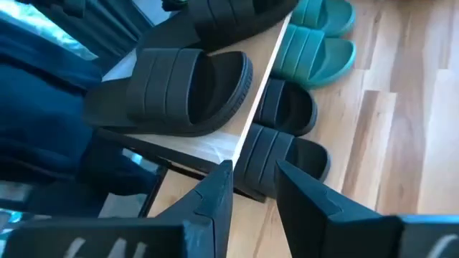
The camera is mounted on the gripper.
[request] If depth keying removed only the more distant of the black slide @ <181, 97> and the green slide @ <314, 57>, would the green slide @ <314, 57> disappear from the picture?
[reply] Yes.
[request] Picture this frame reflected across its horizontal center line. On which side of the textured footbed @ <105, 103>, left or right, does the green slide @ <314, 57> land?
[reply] Right.
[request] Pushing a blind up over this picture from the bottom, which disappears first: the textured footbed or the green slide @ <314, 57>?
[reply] The textured footbed.
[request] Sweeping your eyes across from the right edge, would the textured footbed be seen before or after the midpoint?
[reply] After.
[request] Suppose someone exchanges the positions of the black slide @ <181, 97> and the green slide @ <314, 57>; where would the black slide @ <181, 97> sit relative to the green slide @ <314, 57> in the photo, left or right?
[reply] Right.
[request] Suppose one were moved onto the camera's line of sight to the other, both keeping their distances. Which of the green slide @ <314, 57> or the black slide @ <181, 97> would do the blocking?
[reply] The black slide.
